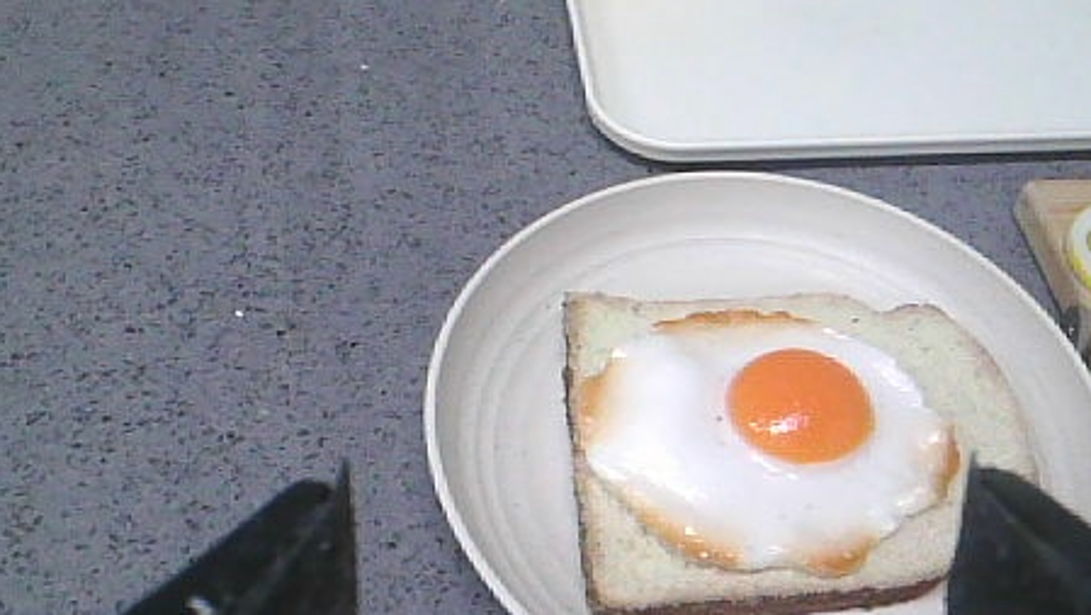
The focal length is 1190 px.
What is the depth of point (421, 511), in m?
0.335
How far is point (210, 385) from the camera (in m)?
0.356
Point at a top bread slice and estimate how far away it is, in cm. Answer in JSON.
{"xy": [642, 584], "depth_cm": 30.7}
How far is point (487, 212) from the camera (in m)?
0.421
